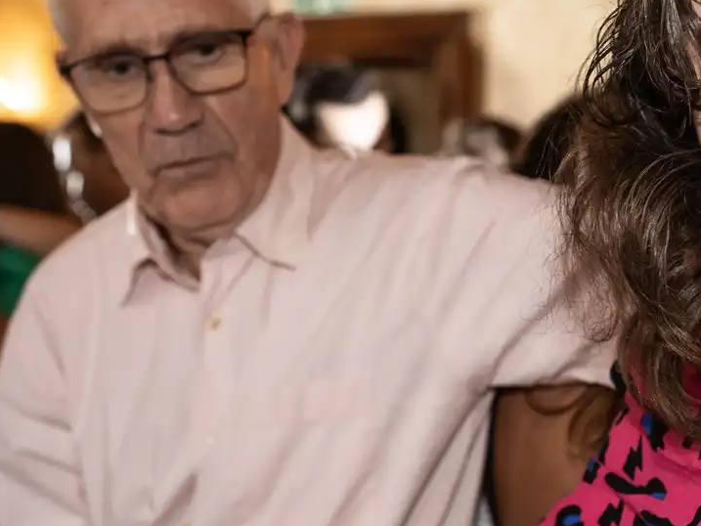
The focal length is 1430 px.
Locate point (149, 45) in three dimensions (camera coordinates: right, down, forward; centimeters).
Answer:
(-27, -30, 202)

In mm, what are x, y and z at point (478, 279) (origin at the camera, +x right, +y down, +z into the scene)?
(166, 21, 1854)

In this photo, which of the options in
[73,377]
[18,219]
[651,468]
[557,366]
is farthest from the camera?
[18,219]

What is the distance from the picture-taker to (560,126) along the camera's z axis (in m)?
2.01

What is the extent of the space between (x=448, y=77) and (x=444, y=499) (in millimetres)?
6326

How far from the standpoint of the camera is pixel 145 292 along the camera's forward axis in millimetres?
2124

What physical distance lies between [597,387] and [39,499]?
87 centimetres

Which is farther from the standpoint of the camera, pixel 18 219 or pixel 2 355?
pixel 18 219

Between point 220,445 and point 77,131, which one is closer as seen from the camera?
point 220,445

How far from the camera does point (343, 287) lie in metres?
1.95

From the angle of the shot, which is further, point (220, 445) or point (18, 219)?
point (18, 219)

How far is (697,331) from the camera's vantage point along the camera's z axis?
1.34 m

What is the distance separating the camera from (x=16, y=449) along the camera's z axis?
7.07 ft

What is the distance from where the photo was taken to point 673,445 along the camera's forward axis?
1372 millimetres

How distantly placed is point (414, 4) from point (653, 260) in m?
7.13

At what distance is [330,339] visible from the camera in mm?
1937

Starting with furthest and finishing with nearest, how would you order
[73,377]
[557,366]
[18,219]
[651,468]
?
[18,219]
[73,377]
[557,366]
[651,468]

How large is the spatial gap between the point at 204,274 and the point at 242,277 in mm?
60

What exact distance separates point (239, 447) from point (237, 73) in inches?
20.5

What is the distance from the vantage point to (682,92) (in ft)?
4.12

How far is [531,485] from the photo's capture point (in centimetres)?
187

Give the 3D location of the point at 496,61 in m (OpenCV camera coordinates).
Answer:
(0.82, -1.14, 8.08)

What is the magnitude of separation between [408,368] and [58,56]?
722 millimetres
